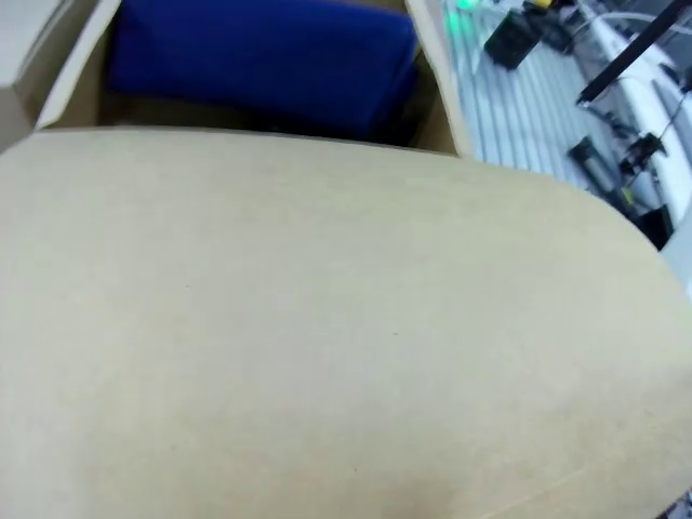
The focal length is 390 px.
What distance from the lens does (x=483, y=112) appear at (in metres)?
0.584

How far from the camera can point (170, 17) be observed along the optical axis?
192 millimetres

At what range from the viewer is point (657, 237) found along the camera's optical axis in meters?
0.566

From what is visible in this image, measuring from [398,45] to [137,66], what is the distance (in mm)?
167

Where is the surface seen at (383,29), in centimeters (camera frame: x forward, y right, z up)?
(19.8, 2.2, 13.6)

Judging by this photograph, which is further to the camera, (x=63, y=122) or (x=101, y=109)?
(x=101, y=109)

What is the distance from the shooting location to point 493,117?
1.929ft

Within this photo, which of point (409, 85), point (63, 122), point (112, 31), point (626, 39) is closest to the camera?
point (63, 122)

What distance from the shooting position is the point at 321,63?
21.2cm

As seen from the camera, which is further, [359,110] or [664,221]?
[664,221]

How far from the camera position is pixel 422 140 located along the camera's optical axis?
270 mm

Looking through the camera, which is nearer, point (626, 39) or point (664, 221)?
point (664, 221)

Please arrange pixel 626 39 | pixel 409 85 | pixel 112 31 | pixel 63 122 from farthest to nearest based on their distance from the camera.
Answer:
1. pixel 626 39
2. pixel 409 85
3. pixel 112 31
4. pixel 63 122

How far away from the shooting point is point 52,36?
0.172m

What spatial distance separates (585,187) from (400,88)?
536 mm

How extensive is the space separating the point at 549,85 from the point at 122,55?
792 millimetres

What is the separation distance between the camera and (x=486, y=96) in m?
0.602

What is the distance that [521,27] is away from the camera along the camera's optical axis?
60.8cm

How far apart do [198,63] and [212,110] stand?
0.058 meters

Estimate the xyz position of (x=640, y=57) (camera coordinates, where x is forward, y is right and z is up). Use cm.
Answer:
(72.7, 79.0, 55.6)

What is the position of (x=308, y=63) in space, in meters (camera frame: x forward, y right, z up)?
(0.211, -0.022, 0.120)

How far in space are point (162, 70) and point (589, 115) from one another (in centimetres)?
82.8

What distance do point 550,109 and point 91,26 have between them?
0.757 metres
